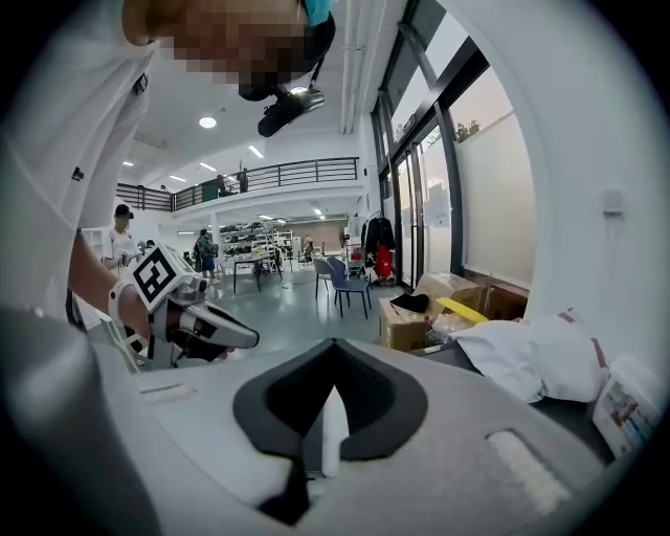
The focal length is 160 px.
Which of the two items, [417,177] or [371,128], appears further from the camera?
[371,128]

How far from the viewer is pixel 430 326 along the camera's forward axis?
0.89 metres

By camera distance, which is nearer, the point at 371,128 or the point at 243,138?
the point at 371,128

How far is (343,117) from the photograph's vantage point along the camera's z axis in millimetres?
3628

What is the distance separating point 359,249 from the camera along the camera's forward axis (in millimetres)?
3453

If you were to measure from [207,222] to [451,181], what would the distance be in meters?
7.07

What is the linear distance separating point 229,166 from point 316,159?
127.77 inches

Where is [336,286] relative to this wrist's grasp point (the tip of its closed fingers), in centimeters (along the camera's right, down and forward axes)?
(2.9, 23.0, 192.7)

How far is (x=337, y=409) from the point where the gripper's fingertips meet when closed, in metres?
0.24

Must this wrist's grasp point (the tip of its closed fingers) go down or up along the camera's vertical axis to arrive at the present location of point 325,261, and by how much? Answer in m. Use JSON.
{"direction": "up", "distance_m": 0.100}

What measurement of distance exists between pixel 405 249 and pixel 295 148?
473.4 cm

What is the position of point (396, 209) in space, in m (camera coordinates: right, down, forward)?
(1.156, -1.031, 2.791)

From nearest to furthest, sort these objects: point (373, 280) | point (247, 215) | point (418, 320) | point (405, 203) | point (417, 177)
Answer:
point (418, 320) → point (417, 177) → point (405, 203) → point (373, 280) → point (247, 215)

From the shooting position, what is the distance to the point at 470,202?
113.3cm

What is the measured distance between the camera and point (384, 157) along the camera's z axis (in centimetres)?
300.7

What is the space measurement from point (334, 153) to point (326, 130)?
924 mm

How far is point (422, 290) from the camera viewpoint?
4.347 feet

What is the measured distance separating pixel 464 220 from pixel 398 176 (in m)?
1.85

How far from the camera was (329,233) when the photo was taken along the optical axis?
5.37 meters

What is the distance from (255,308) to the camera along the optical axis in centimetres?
257.7

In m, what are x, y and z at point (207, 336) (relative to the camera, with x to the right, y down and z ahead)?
(-0.161, 0.091, 0.158)

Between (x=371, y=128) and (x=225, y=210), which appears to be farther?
(x=225, y=210)

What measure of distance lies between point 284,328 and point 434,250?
219.3 cm

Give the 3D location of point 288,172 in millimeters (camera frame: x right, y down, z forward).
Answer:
(-1517, -3018, 4645)

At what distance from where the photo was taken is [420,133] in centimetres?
157.8

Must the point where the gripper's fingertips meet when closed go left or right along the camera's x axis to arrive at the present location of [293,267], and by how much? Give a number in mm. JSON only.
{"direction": "left", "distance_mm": 1318}

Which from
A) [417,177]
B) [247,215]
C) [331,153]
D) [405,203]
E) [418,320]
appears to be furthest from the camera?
[247,215]
